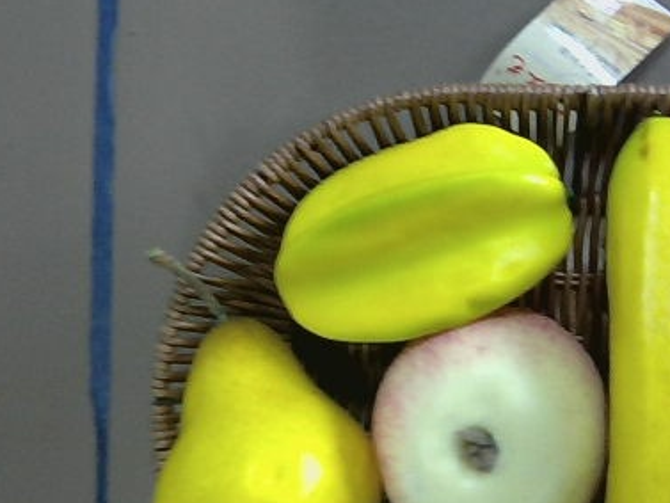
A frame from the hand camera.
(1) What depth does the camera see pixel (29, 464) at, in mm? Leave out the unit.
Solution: 365
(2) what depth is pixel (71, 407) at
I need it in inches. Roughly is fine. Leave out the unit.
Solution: 14
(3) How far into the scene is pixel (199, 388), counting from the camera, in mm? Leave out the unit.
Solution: 284
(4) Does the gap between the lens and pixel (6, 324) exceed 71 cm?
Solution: No
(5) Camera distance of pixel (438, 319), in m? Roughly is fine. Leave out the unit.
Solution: 0.26
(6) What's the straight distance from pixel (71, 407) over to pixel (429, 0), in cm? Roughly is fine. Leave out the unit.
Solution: 23
